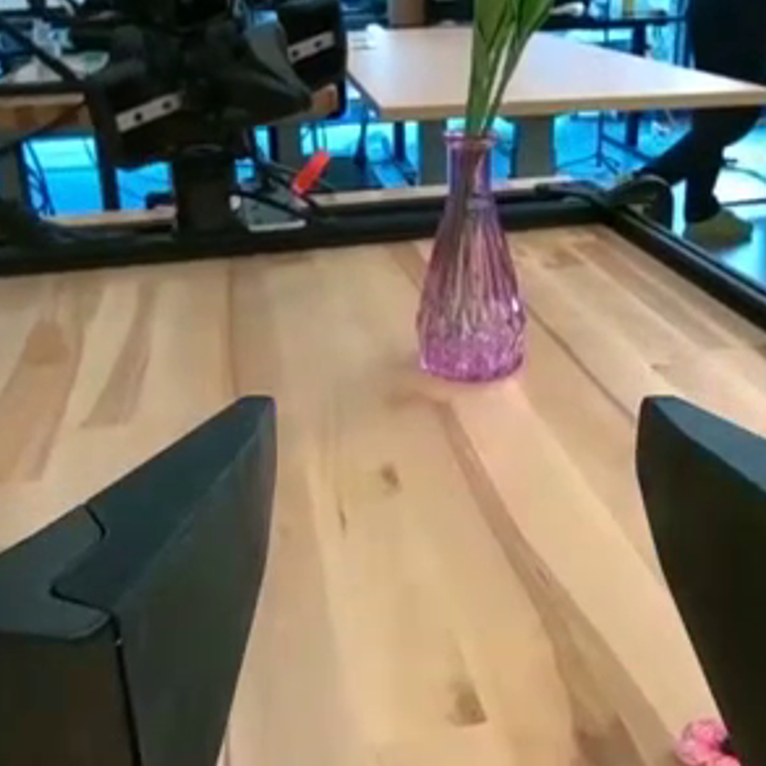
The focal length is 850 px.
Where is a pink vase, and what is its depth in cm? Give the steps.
Position in the image: (469, 320)
Edges: (470, 139), (470, 380)
Size in pixels = 380 - 139 = 241 px
True size ≈ 14.3 cm
Depth = focal length · true size / size in pixels = 850 · 14.3 / 241 = 50.4 cm
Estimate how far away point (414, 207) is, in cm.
82.6
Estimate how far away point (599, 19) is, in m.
4.374
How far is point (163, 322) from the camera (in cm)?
61.8
